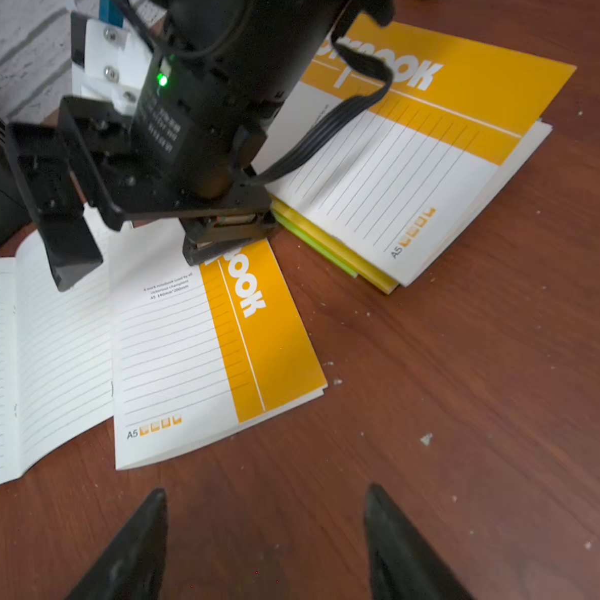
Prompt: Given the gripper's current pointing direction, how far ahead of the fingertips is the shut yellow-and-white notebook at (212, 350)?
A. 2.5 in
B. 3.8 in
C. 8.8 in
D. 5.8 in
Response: D

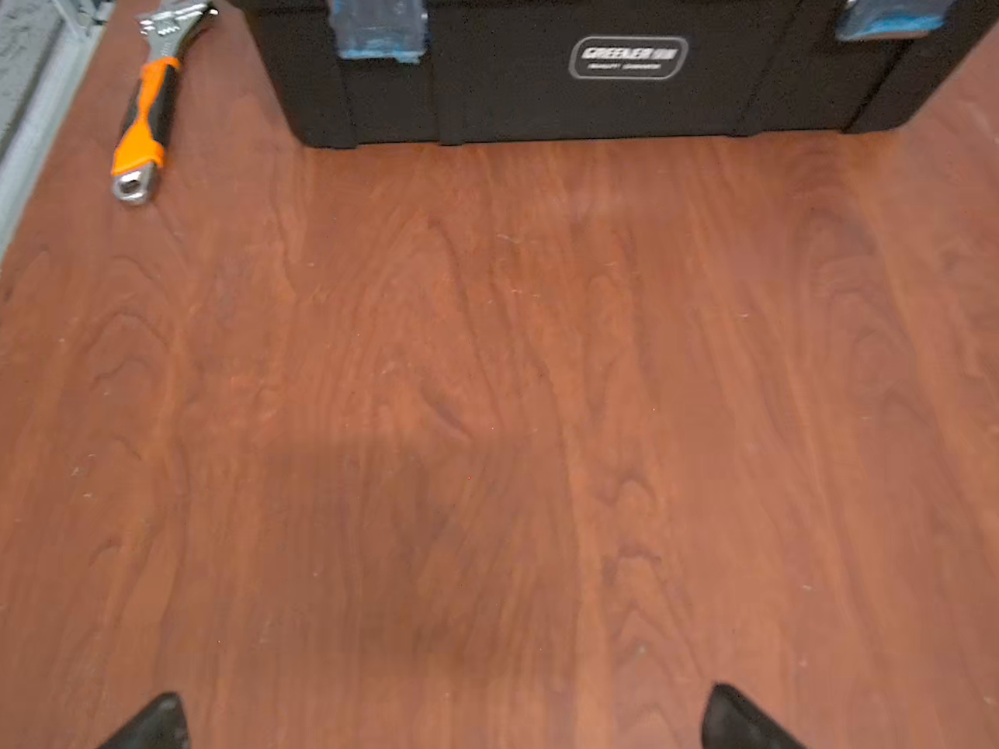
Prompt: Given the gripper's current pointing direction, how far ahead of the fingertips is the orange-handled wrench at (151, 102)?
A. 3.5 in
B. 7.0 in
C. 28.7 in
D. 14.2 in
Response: D

